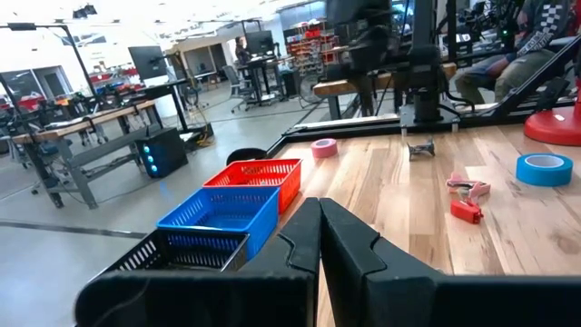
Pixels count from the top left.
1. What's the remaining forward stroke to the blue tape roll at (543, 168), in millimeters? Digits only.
274
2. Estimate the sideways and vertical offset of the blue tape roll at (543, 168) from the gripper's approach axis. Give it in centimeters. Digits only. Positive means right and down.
32.8, 8.2
